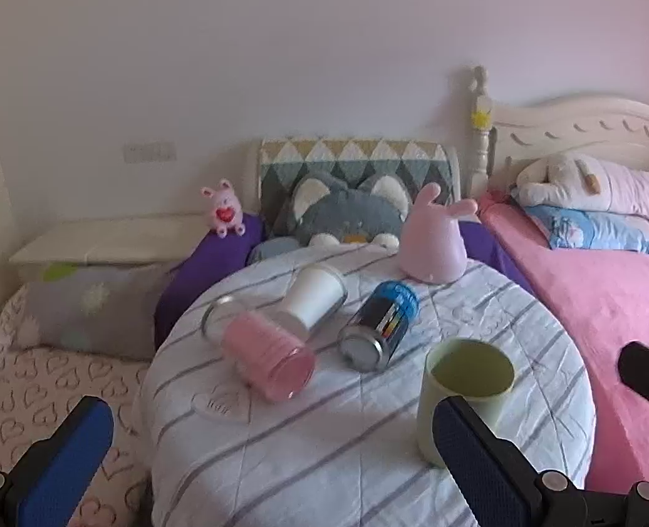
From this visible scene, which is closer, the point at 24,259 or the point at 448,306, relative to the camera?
the point at 448,306

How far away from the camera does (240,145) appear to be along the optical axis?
4.697ft

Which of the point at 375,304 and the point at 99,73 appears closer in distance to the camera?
the point at 375,304

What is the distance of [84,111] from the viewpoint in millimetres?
1356

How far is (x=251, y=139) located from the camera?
1.419 m

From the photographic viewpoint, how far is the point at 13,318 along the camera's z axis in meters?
1.115

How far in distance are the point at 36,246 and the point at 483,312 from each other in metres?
1.750

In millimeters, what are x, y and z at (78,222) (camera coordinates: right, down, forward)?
(-1186, -220, 1603)

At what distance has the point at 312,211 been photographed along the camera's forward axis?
1.183 metres

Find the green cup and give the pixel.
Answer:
(466, 390)

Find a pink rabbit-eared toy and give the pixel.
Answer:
(432,245)

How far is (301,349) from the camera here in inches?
14.80

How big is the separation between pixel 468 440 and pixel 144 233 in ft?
5.078

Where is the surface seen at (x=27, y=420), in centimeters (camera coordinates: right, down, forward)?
(-80.8, 42.9, 76.4)

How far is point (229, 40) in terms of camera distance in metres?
1.237

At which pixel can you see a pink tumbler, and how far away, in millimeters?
(263,354), 369 millimeters

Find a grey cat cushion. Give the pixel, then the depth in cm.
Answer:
(341, 211), 115.5 cm

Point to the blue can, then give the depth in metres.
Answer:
(379,329), 0.409 metres

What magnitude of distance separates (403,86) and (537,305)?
1.030 meters

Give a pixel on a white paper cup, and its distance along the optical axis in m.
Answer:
(314, 291), 0.478 m

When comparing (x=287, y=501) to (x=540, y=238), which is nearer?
(x=287, y=501)

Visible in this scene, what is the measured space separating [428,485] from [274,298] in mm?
348

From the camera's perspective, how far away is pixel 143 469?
2.298 feet
